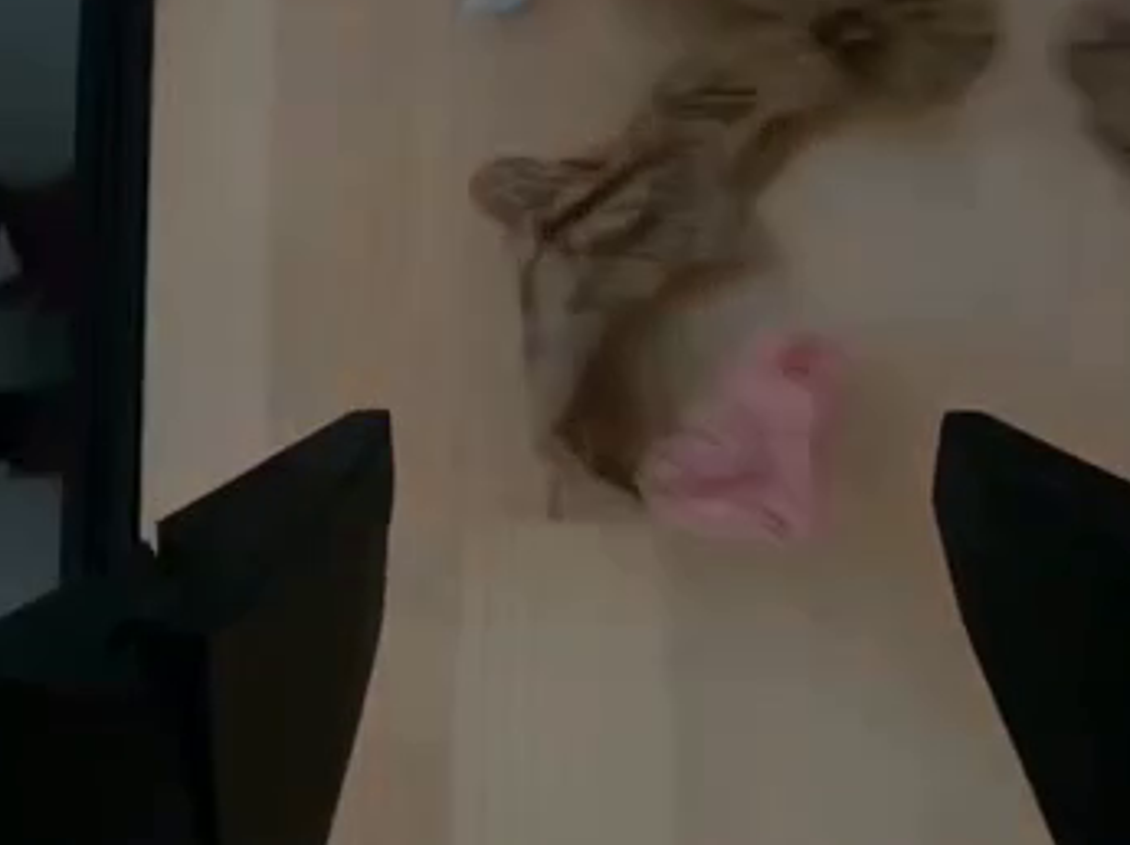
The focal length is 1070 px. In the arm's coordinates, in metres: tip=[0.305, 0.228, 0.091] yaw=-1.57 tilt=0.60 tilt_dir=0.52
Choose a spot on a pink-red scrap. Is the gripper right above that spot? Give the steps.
Pink-red scrap: pixel (754, 447)
Where the gripper would land: (765, 457)
Offset right in the image ≈ -0.002 m
Offset up in the image ≈ 0.002 m
Image right, in the arm's axes = (cos(yaw), sin(yaw)) = (cos(-1.57), sin(-1.57)) = (0.001, -1.000)
Image up, in the arm's axes = (-sin(yaw), cos(yaw)) = (1.000, 0.001)
Move = offset right × image right + offset up × image up = -0.002 × (0.001, -1.000) + 0.002 × (1.000, 0.001) = (0.002, 0.002) m
Target = tip + move = (0.305, 0.228) + (0.002, 0.002) = (0.307, 0.230) m
Distance to move = √(0.002² + 0.002²) = 0.003 m
Lined up (within 0.02 m)? 0.003 < 0.02, so yes
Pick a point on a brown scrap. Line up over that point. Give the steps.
Brown scrap: pixel (627, 247)
Where the gripper would land: (765, 457)
Offset right in the image ≈ -0.026 m
Offset up in the image ≈ 0.039 m
Image right, in the arm's axes = (cos(yaw), sin(yaw)) = (cos(-1.57), sin(-1.57)) = (0.001, -1.000)
Image up, in the arm's axes = (-sin(yaw), cos(yaw)) = (1.000, 0.001)
Move = offset right × image right + offset up × image up = -0.026 × (0.001, -1.000) + 0.039 × (1.000, 0.001) = (0.039, 0.026) m
Target = tip + move = (0.305, 0.228) + (0.039, 0.026) = (0.344, 0.254) m
Distance to move = √(0.039² + 0.026²) = 0.047 m
Lined up to begin with (within 0.02 m)? 0.047 ≥ 0.02, so no
